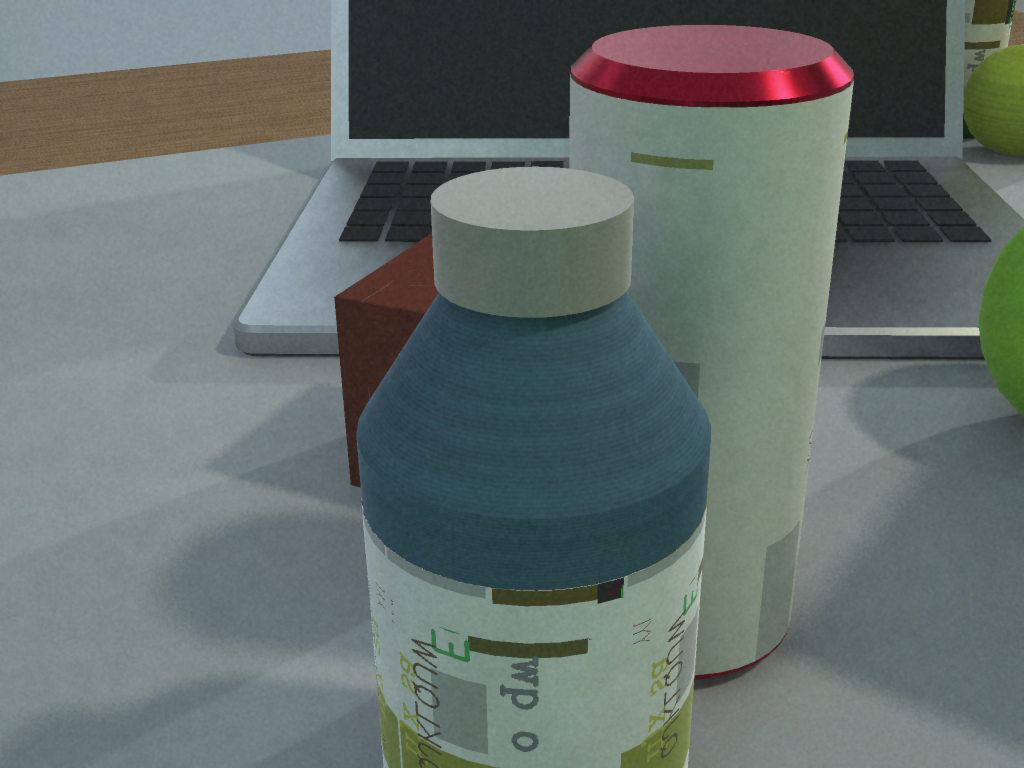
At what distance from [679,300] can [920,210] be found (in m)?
0.330

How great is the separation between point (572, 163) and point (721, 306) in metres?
0.040

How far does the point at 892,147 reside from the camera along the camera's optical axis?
582mm

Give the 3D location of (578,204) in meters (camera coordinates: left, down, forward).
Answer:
(-0.010, -0.026, 0.171)

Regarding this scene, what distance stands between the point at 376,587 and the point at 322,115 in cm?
370.7

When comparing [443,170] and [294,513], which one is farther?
[443,170]

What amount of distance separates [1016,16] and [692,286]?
18.270 ft

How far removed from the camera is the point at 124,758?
9.65 inches

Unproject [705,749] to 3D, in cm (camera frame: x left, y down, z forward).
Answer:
(-4.0, 7.6, 24.5)

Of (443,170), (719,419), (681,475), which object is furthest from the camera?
(443,170)

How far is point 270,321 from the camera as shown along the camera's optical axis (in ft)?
1.358

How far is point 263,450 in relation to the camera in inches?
14.08

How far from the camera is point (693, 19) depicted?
58.3 cm

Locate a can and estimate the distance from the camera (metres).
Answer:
[730, 274], 0.216 metres

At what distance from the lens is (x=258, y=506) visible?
0.330 metres

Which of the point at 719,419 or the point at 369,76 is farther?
the point at 369,76

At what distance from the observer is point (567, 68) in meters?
0.587

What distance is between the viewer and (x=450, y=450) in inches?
6.72
